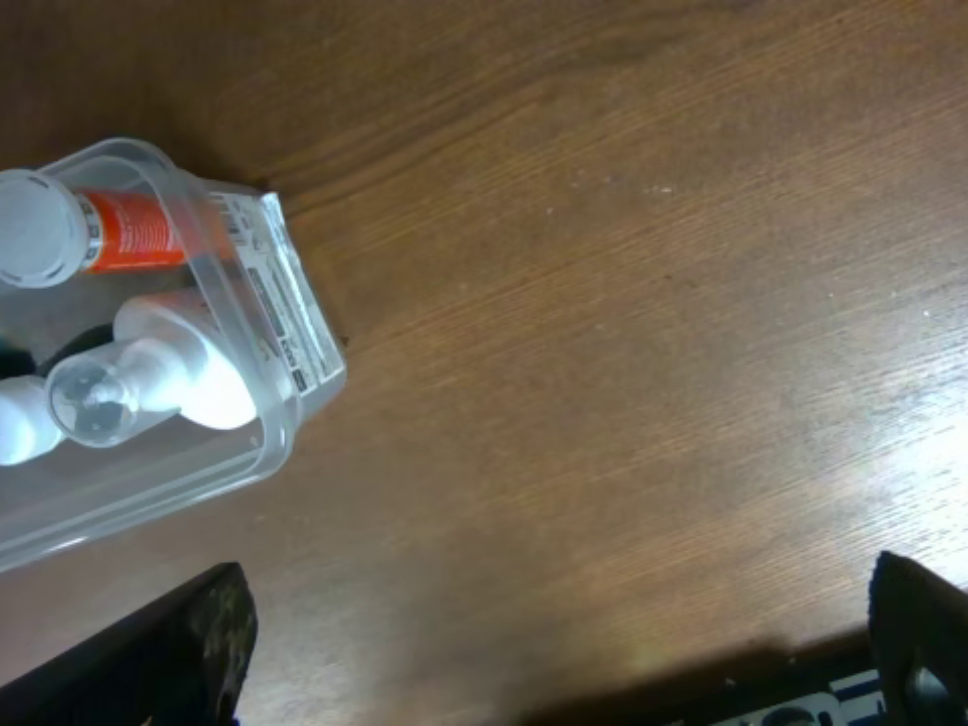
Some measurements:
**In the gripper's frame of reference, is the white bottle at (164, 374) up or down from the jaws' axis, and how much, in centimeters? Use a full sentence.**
The gripper's vertical error to the white bottle at (164, 374), expressed in its own frame, is 2.4 centimetres down.

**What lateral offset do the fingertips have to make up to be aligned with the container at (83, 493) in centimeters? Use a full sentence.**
To line the gripper up with the container at (83, 493), it needs to move 26.2 centimetres left.

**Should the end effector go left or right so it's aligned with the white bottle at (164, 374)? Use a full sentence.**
The white bottle at (164, 374) lies to the gripper's left.

